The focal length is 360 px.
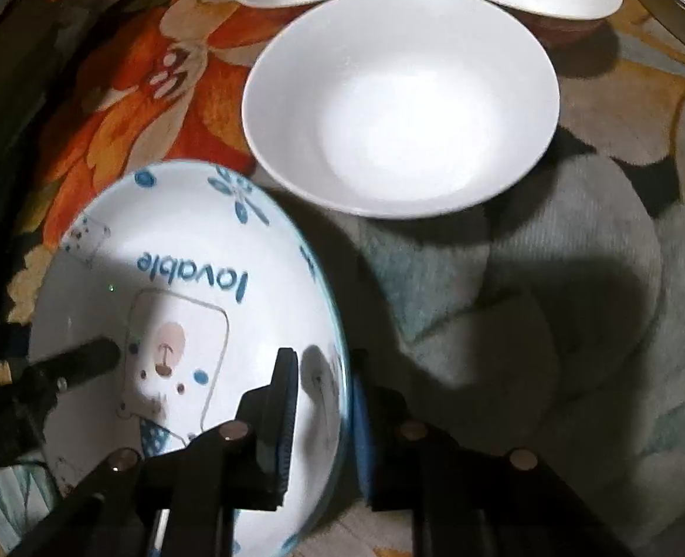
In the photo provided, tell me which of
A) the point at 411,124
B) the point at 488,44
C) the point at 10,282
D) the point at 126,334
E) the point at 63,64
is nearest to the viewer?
the point at 488,44

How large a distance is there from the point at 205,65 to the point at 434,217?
195 millimetres

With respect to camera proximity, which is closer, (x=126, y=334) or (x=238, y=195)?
(x=238, y=195)

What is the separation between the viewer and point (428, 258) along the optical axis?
0.144 metres

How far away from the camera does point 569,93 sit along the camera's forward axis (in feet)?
0.462

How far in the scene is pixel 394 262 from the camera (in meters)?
0.147

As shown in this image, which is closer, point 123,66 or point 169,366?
point 169,366

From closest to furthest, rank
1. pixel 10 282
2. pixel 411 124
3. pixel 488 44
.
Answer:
pixel 488 44 < pixel 411 124 < pixel 10 282

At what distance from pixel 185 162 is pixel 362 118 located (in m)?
0.080

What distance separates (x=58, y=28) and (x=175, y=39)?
260 millimetres

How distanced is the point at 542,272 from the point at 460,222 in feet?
0.133

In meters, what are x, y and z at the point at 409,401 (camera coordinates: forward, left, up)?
(0.133, -0.027, -0.048)

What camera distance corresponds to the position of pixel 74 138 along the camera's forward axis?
0.242 m

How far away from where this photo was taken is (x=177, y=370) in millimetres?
153

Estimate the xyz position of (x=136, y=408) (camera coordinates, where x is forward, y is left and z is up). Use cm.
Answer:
(15.6, 10.6, -6.8)

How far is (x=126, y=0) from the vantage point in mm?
300

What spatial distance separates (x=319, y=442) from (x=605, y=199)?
15.7 cm

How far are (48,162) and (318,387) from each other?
33.4 centimetres

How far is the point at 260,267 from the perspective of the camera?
144 mm

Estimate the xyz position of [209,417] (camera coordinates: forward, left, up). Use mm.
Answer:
(146, 59, -63)

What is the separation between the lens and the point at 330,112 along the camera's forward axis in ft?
0.490

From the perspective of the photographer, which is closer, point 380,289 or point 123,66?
point 380,289

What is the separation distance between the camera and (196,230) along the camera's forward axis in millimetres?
157
